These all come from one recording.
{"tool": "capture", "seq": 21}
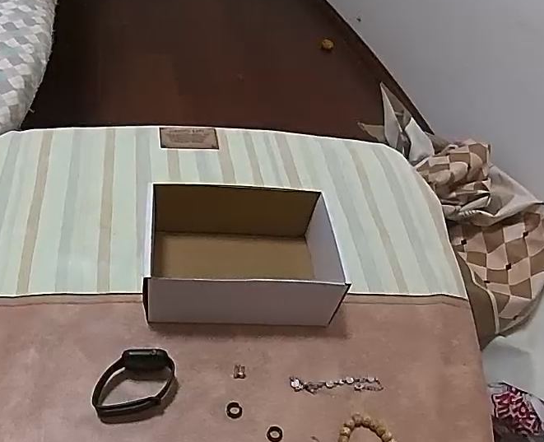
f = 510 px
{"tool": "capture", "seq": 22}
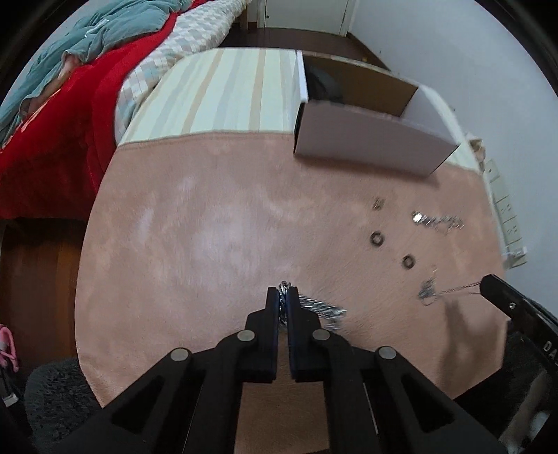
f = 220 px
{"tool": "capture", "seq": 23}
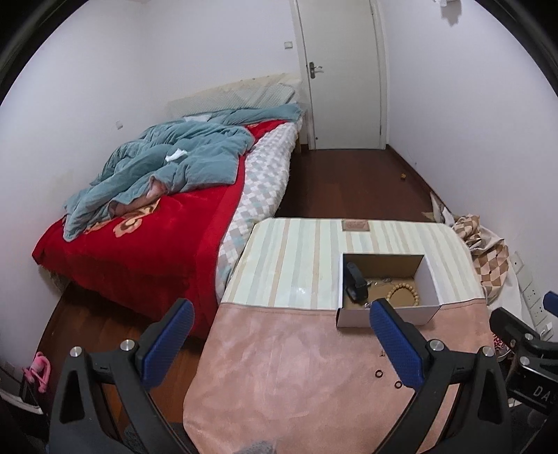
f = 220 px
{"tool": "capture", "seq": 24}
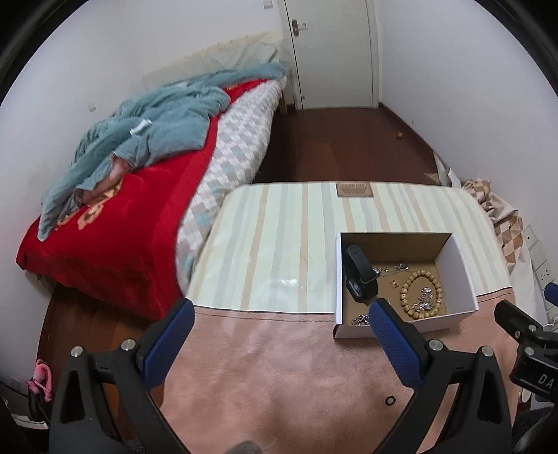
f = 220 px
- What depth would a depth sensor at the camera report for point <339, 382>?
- 21.2cm
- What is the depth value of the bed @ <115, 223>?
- 38.7cm
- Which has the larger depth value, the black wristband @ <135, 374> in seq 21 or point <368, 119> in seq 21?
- point <368, 119> in seq 21
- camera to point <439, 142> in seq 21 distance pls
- 128.5cm
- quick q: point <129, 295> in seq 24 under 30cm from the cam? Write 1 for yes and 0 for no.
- 0
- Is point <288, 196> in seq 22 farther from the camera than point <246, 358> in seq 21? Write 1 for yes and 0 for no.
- 0
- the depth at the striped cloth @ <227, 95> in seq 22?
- 24.4cm
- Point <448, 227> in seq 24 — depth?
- 32.2cm
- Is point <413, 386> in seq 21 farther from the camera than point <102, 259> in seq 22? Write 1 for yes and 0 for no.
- 1
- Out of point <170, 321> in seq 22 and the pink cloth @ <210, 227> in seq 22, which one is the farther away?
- the pink cloth @ <210, 227> in seq 22
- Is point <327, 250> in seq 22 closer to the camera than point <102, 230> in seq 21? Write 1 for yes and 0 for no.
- 1
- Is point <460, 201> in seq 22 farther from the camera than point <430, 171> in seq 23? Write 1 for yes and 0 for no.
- 0
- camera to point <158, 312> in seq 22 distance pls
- 15.1cm
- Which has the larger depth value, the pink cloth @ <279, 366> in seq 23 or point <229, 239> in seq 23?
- point <229, 239> in seq 23
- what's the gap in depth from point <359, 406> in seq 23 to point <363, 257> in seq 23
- 15.3cm
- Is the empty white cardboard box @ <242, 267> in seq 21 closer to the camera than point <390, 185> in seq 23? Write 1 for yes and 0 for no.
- 1
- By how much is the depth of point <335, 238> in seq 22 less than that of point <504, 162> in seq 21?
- 104.8cm
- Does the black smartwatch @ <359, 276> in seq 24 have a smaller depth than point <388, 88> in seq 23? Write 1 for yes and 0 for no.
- 1
